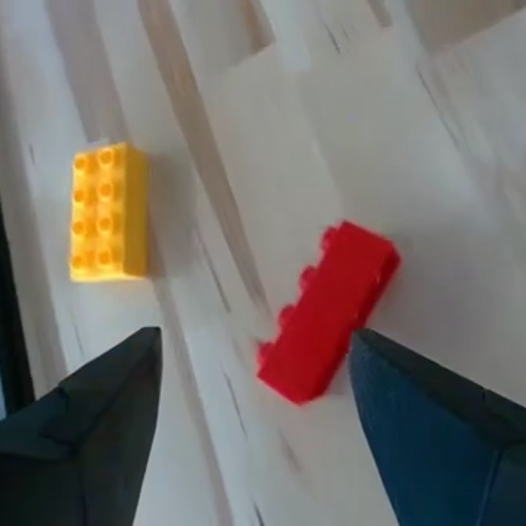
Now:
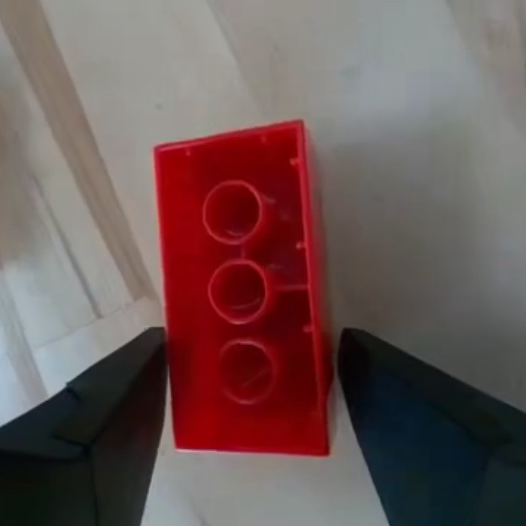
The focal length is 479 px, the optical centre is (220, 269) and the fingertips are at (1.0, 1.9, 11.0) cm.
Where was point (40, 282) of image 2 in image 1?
[192, 287]
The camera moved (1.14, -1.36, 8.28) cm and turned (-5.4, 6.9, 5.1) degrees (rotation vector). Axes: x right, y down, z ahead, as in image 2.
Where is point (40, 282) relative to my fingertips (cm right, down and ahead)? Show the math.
Same point in image 1: (192, 287)
Lens distortion: small
Corrected for the turn = (192, 287) rotated by (5.4, -6.9, -5.1) degrees = (133, 247)
Disparity in x = 133 − 40 = 93 px
Pixels from centre = 133 − 220 = -87 px
Depth = (focal length × move right − pixels from centre × move ahead) / disparity = (479 × 1.14 − (-87) × 8.28) / 93 = (546.06 − (-720.36)) / 93 = 1266.42 / 93 = 13.6 cm
Right of the camera = (x − centre x) × depth / focal length = (40 − 220) × 13.6 / 479 = -5.1 cm
Down from the camera = (y − centre y) × depth / focal length = (282 − 269) × 13.6 / 479 = 0.4 cm
From the fingertips = (right, down, depth) − fingertips = (-5.1, 0.4, 13.6) − (1.0, 1.9, 11.0) = (-6.1, -1.5, 2.6) cm
If I closed now, would that point be between the fingertips? no
